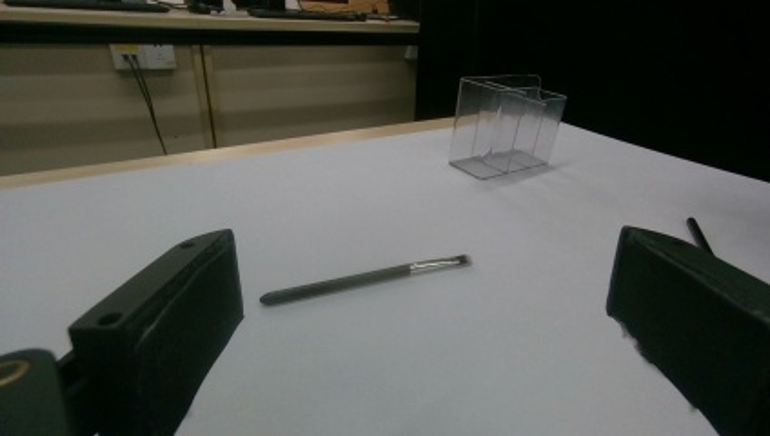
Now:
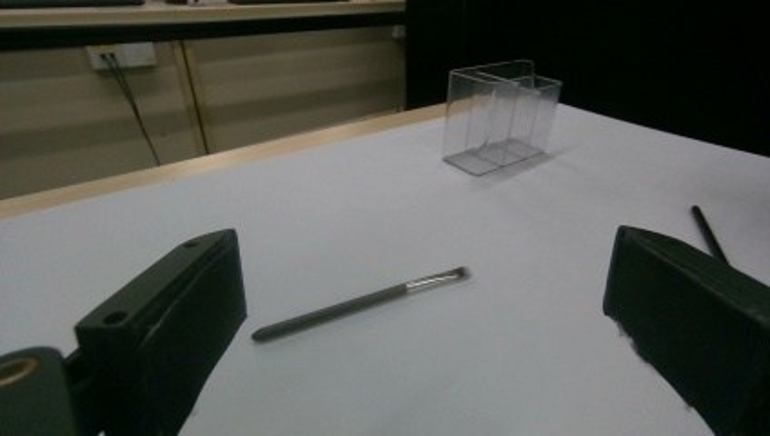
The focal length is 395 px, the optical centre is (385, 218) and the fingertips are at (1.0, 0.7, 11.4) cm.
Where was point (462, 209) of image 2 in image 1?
[465, 207]
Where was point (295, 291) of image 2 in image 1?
[301, 265]
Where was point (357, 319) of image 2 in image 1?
[361, 292]
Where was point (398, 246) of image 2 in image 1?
[403, 233]
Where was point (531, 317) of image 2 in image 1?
[530, 303]
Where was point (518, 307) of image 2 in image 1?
[517, 294]
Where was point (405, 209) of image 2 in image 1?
[411, 203]
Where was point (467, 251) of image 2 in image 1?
[469, 242]
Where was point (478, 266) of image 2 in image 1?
[479, 255]
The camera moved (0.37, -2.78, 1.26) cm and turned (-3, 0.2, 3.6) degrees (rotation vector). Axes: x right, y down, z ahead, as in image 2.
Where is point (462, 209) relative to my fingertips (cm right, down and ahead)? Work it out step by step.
In image 1: (465, 207)
Lens distortion: small
With the camera's turn undone = (465, 207) rotated by (3, -0.2, -3.6) degrees = (462, 181)
Disparity in y = 181 - 209 = -28 px
Pixels from centre = 181 - 218 = -37 px
Depth = (focal length × move down - pixels from centre × move ahead) / disparity = (395 × (-2.78) - (-37) × 1.26) / (-28) = (-1098.1 - (-46.62)) / (-28) = -1051.48 / (-28) = 37.6 cm
Right of the camera = (x - centre x) × depth / focal length = (462 - 385) × 37.6 / 395 = 7.3 cm
Down from the camera = (y - centre y) × depth / focal length = (209 - 218) × 37.6 / 395 = -0.9 cm
From the fingertips = (right, down, depth) - fingertips = (7.3, -0.9, 37.6) - (1.0, 0.7, 11.4) = (6.3, -1.6, 26.2) cm
Between the fingers? no
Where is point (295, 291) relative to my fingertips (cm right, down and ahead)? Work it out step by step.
In image 1: (301, 265)
Lens distortion: small
With the camera's turn undone = (301, 265) rotated by (3, -0.2, -3.6) degrees = (302, 249)
Disparity in y = 249 - 291 = -42 px
Pixels from centre = 249 - 218 = 31 px
Depth = (focal length × move down - pixels from centre × move ahead) / disparity = (395 × (-2.78) - 31 × 1.26) / (-42) = (-1098.1 - 39.06) / (-42) = -1137.16 / (-42) = 27.1 cm
Right of the camera = (x - centre x) × depth / focal length = (295 - 385) × 27.1 / 395 = -6.2 cm
Down from the camera = (y - centre y) × depth / focal length = (291 - 218) × 27.1 / 395 = 5.0 cm
From the fingertips = (right, down, depth) - fingertips = (-6.2, 5.0, 27.1) - (1.0, 0.7, 11.4) = (-7.2, 4.3, 15.7) cm
Between the fingers? no
